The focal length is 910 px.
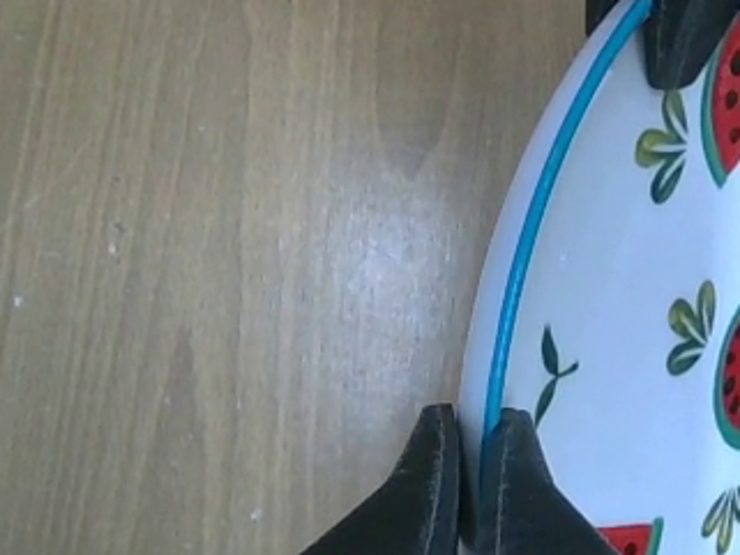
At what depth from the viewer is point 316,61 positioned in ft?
1.06

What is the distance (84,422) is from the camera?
0.973 feet

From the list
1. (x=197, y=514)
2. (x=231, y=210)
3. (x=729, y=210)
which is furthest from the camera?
(x=231, y=210)

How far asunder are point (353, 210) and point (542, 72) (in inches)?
3.24

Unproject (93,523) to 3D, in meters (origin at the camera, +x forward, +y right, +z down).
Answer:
(0.288, -0.083, 0.075)

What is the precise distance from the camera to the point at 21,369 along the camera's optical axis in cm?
30.3

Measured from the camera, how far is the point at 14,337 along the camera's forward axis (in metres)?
0.31

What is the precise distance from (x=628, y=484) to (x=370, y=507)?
97mm

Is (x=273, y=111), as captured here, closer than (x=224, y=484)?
No

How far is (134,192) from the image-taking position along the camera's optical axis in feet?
1.03

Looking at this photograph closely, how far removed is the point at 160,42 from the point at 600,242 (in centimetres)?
21.6

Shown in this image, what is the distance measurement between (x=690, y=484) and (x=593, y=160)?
0.09 m

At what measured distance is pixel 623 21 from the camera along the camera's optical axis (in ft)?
0.47

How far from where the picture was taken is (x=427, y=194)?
1.005ft

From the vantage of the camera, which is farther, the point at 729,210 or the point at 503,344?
the point at 729,210

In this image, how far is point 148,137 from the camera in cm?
32.1

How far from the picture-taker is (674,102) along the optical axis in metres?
0.17

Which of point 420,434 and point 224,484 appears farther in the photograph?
point 224,484

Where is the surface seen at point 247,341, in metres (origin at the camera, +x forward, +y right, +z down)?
(0.299, -0.038, 0.021)

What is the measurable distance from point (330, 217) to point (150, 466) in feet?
0.32

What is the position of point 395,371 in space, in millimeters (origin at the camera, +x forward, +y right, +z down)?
(292, 9, 30)

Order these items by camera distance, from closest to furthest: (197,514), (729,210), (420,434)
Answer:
(420,434) → (729,210) → (197,514)
